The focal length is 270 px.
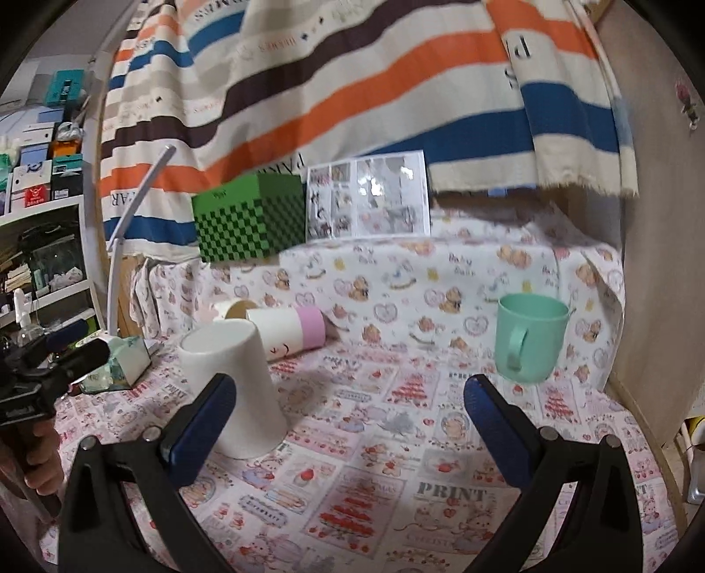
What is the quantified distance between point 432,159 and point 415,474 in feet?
1.447

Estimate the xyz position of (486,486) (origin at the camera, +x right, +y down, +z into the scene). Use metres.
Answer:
(0.103, 0.143, 0.148)

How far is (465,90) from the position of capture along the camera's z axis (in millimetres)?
264

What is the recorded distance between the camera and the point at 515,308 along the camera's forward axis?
0.296m

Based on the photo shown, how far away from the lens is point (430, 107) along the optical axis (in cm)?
32.8

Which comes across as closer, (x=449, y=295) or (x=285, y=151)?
(x=449, y=295)

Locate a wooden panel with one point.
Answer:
(651, 220)

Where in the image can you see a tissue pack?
[118,366]

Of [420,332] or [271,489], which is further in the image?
[420,332]

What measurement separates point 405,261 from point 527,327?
178 mm

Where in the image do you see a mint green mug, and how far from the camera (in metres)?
[526, 337], 0.229 metres

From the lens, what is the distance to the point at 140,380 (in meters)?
0.315

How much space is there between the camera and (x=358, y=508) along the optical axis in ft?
0.493

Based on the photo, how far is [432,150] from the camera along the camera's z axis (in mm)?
387

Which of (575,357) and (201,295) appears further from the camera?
(201,295)

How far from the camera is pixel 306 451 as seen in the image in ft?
0.692

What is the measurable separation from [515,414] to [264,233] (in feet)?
1.281

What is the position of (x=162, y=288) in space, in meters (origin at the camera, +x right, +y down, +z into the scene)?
(-0.481, -0.021, 0.570)

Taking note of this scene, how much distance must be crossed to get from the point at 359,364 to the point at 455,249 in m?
0.194

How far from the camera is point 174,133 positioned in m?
0.420
